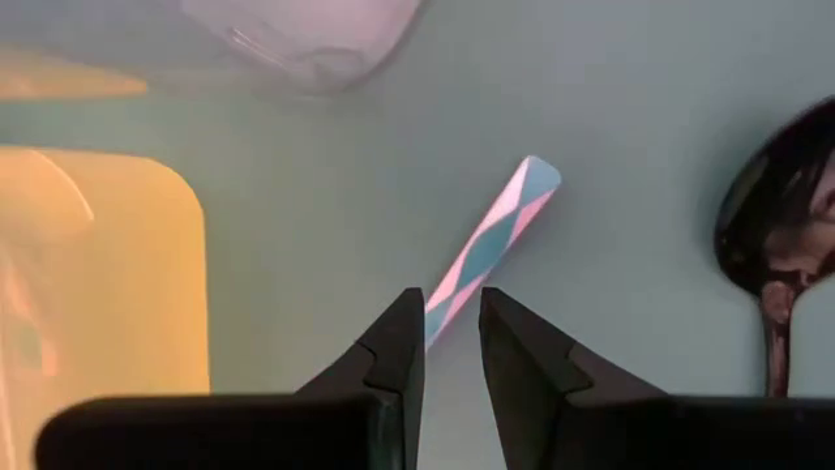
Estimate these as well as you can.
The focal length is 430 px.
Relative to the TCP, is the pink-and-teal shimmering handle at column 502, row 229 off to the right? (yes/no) yes
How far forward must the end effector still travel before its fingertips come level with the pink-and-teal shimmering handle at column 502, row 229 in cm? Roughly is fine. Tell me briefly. 2 centimeters in the pointing direction.
